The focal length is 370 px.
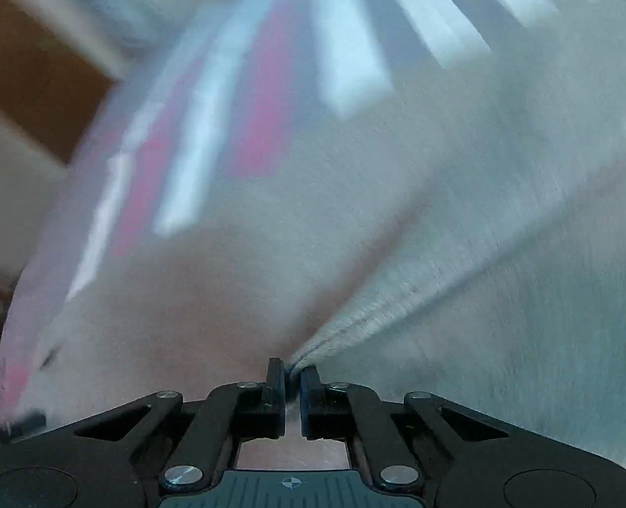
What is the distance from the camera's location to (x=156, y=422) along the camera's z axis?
7.0 centimetres

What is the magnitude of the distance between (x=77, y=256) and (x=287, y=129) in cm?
38.7

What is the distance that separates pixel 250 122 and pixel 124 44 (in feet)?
4.972

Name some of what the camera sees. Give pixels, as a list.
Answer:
- pants (464, 285)

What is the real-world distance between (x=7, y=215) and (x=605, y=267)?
2581mm

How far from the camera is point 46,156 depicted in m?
2.010

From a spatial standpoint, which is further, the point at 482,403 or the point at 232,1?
the point at 232,1

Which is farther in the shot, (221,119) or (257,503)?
(221,119)

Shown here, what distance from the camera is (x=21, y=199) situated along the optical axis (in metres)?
1.820

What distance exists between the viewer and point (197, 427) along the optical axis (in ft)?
0.228

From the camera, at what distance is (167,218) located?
1.211 ft

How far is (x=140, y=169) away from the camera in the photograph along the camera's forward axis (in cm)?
48.8

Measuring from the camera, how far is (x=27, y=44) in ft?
4.202

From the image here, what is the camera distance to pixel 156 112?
1.921 ft

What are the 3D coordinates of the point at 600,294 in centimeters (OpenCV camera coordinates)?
(12.7, 1.5, 12.6)

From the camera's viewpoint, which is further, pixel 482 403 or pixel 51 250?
pixel 51 250

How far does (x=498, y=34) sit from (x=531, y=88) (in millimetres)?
89

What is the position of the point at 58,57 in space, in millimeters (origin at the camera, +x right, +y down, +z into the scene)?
(-1324, -1091, 1418)
